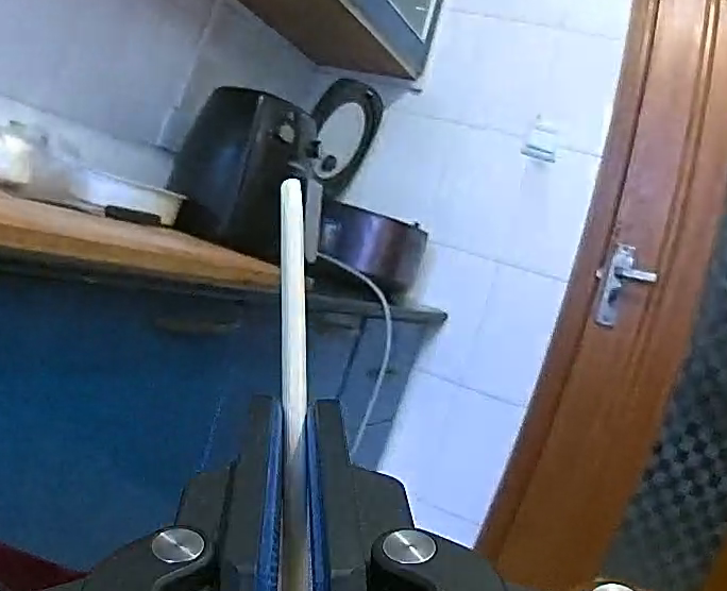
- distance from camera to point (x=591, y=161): 1.42 m
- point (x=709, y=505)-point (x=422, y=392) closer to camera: Point (x=709, y=505)
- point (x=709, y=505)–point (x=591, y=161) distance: 0.83 m
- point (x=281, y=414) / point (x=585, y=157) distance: 1.45 m
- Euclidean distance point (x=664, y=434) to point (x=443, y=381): 0.53 m
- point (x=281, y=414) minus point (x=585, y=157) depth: -1.31 m
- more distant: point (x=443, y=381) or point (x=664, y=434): Point (x=443, y=381)
